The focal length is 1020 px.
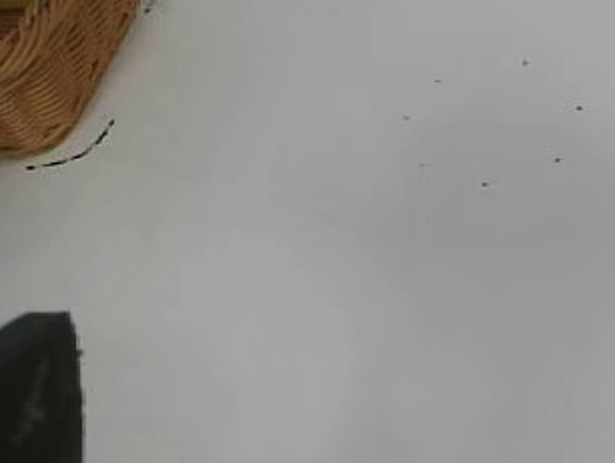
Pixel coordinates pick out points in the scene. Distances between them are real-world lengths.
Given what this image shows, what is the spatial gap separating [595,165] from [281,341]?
0.163 meters

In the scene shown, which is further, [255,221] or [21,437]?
[255,221]

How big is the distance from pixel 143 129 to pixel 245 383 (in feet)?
0.527

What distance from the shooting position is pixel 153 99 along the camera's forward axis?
531mm

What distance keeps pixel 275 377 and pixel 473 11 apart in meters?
0.239

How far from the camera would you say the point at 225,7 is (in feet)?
1.884

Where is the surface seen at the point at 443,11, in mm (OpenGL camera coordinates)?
(73, 119, -546)

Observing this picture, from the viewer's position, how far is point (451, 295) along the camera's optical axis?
16.76 inches

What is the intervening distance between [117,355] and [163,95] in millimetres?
154

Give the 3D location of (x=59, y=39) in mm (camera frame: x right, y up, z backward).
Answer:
(-112, 88, -481)

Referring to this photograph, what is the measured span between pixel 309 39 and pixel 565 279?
0.671 feet

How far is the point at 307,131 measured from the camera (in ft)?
1.641

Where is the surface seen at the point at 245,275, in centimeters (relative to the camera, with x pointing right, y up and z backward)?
(-2.6, -1.8, -44.9)

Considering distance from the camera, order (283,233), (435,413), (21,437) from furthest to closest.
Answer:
(283,233) → (435,413) → (21,437)

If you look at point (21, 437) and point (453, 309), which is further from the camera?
point (453, 309)

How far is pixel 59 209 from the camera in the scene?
0.490 metres

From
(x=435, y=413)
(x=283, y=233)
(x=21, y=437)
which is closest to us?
(x=21, y=437)

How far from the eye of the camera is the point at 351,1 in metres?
0.562

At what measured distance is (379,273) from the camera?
0.439m

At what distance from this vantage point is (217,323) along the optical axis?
43.5cm

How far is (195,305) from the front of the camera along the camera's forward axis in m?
0.443

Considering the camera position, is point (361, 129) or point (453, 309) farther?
point (361, 129)

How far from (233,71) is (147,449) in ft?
0.695
